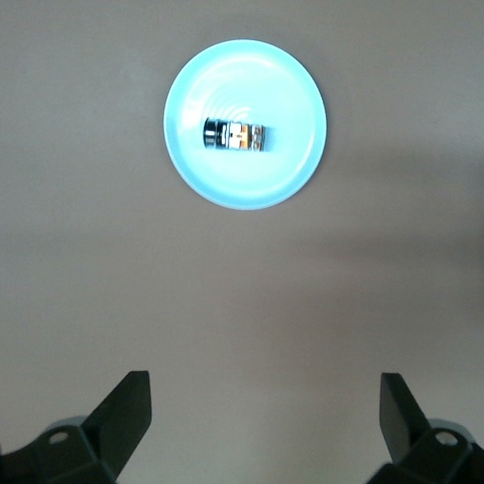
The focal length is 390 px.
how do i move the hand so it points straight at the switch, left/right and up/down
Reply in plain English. To line the gripper up with the switch, it should move 47mm to the left and 159mm up.
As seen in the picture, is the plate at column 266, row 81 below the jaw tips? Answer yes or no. No.
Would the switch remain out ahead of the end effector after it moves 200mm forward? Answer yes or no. yes
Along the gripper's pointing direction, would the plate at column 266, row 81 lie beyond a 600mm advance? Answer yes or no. no
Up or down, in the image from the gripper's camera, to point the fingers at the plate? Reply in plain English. Per the wrist feed, pointing the jaws at the plate needs a move up.
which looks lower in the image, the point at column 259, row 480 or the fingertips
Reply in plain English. In the image, the point at column 259, row 480 appears lower than the fingertips.
